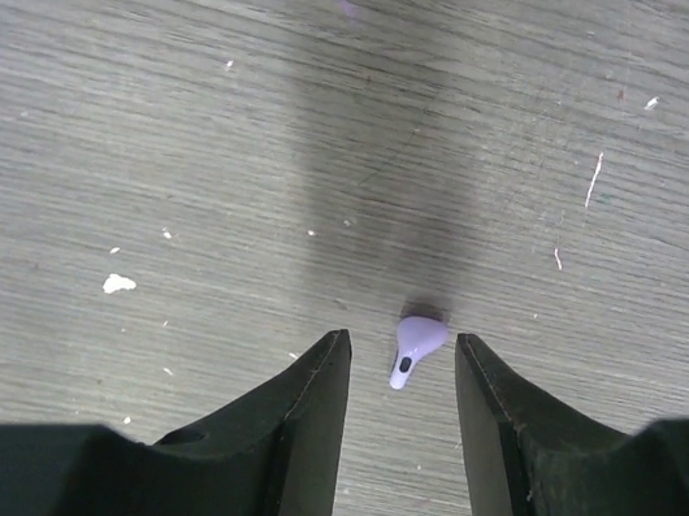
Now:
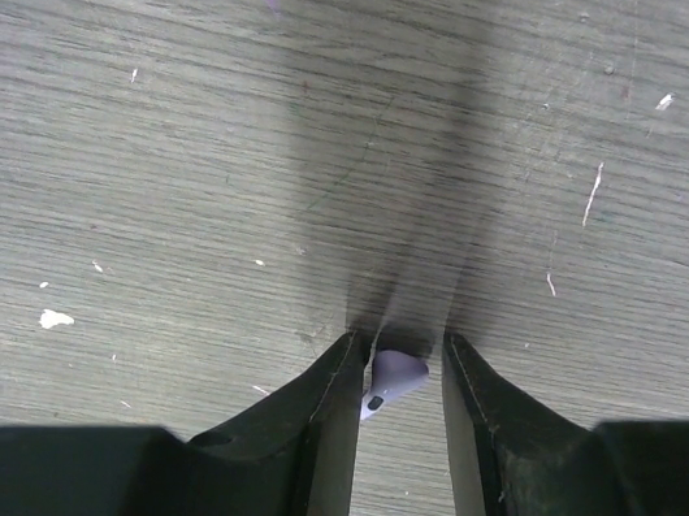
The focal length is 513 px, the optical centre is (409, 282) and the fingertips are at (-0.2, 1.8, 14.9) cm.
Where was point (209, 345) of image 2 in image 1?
[255, 311]
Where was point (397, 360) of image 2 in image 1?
[422, 325]
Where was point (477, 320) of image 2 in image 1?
[494, 291]
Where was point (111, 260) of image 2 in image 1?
[180, 228]
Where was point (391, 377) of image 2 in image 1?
[417, 342]
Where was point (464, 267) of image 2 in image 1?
[486, 241]
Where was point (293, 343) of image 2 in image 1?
[330, 311]
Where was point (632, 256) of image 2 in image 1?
[625, 235]
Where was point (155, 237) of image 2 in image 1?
[223, 207]
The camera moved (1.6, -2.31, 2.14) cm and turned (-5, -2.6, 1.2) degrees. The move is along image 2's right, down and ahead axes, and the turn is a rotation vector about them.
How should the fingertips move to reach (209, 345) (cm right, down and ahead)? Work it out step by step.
Match in image 1: (255, 311)
Lens distortion: small
Without the rotation = (255, 311) rotated by (5, 2.6, -1.2) degrees = (280, 269)
Disparity in y = 269 − 345 = -76 px
Pixels from centre = 269 − 282 = -13 px
Depth = (focal length × move down − pixels from centre × move ahead) / disparity = (513 × (-2.31) − (-13) × 2.14) / (-76) = (-1185.03 − (-27.82)) / (-76) = -1157.21 / (-76) = 15.2 cm
Right of the camera = (x − centre x) × depth / focal length = (209 − 409) × 15.2 / 513 = -5.9 cm
Down from the camera = (y − centre y) × depth / focal length = (345 − 282) × 15.2 / 513 = 1.9 cm
Offset = (right, down, depth) − fingertips = (-5.9, 1.9, 15.2) − (-0.2, 1.8, 14.9) = (-5.7, 0.1, 0.3) cm
Between the fingers? no
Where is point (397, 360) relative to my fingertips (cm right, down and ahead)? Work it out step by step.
Match in image 1: (422, 325)
Lens distortion: small
Without the rotation = (422, 325) rotated by (5, 2.6, -1.2) degrees = (446, 280)
Disparity in y = 280 − 360 = -80 px
Pixels from centre = 280 − 282 = -2 px
Depth = (focal length × move down − pixels from centre × move ahead) / disparity = (513 × (-2.31) − (-2) × 2.14) / (-80) = (-1185.03 − (-4.28)) / (-80) = -1180.75 / (-80) = 14.8 cm
Right of the camera = (x − centre x) × depth / focal length = (397 − 409) × 14.8 / 513 = -0.3 cm
Down from the camera = (y − centre y) × depth / focal length = (360 − 282) × 14.8 / 513 = 2.3 cm
Offset = (right, down, depth) − fingertips = (-0.3, 2.3, 14.8) − (-0.2, 1.8, 14.9) = (-0.1, 0.5, -0.1) cm
Between the fingers? yes
